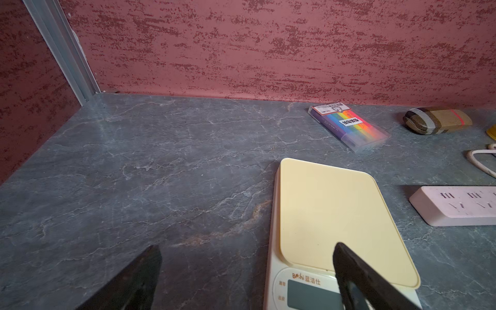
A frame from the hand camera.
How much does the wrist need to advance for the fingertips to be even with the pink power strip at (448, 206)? Still 10.6cm.
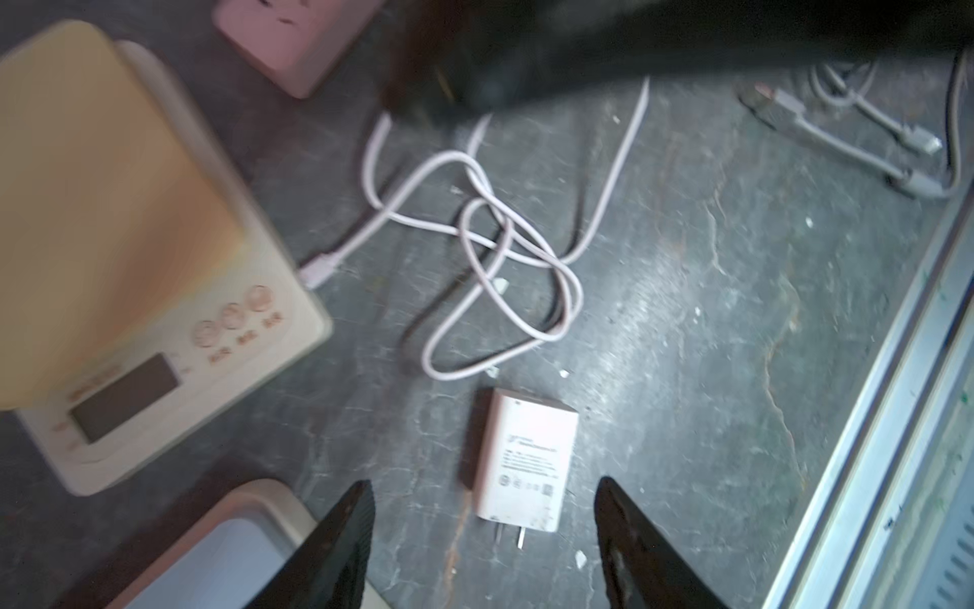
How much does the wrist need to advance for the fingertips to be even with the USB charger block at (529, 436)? Still 6.7cm.
